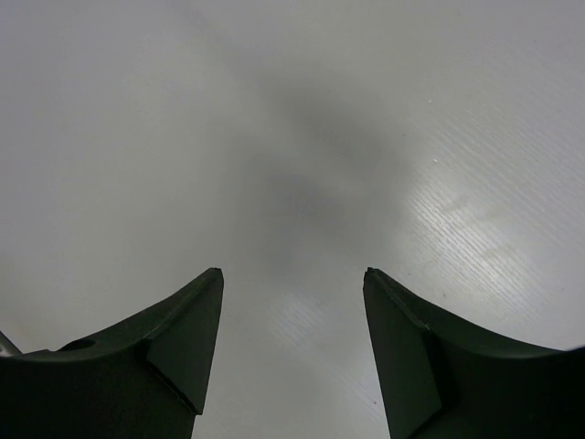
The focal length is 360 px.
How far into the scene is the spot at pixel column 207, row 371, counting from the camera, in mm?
123
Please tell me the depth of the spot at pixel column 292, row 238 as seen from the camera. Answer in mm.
294
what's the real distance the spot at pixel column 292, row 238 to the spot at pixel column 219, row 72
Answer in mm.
146
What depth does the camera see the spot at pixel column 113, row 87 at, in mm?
311
